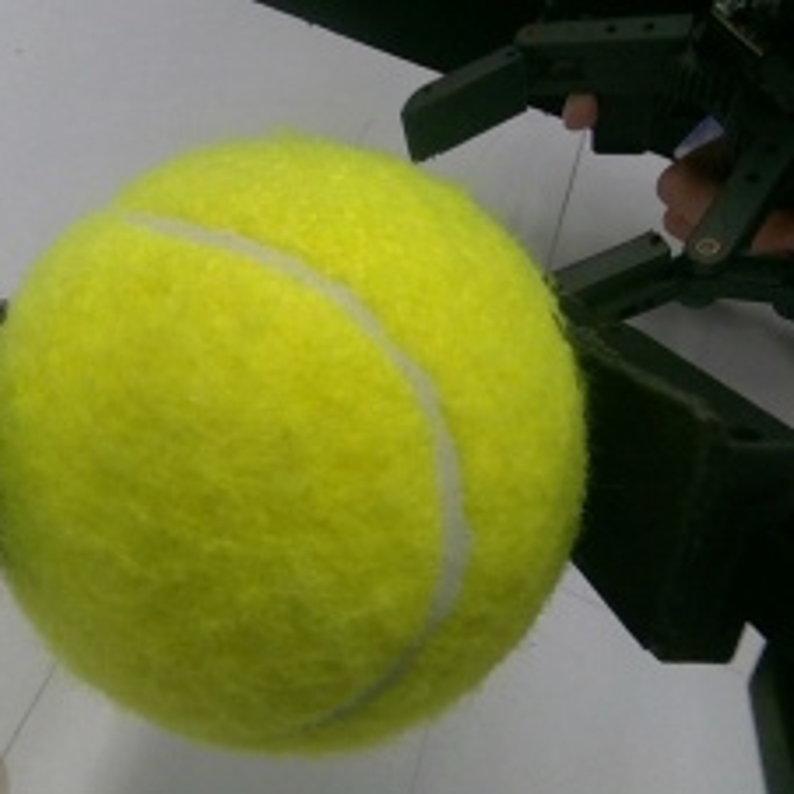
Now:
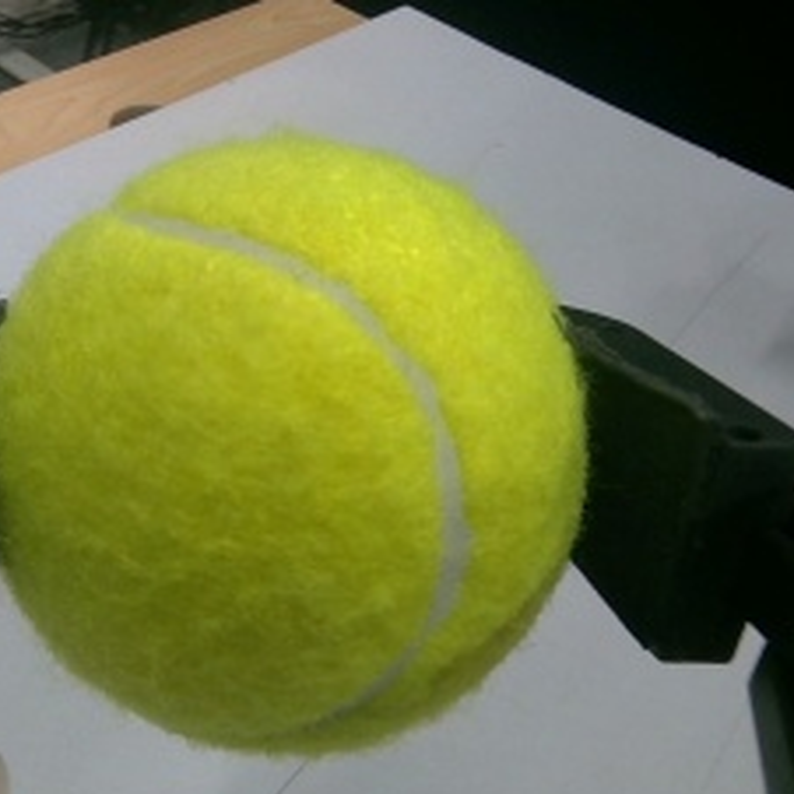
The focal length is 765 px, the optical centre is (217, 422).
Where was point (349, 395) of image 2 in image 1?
moved
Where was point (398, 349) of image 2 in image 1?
moved
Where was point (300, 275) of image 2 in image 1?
moved
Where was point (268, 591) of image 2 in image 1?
moved
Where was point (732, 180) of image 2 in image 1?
[330, 54]
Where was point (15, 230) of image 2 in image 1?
out of view
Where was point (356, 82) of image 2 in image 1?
out of view
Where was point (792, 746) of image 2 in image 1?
on the gripper
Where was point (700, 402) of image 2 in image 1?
on the gripper
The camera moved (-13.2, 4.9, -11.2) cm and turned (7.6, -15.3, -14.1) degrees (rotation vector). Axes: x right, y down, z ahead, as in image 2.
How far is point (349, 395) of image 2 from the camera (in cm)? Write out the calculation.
In image 1: it moved, so can't triangulate
Depth ≈ 6.4 cm
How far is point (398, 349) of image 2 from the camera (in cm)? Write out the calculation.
In image 1: it moved, so can't triangulate
Depth ≈ 6.5 cm
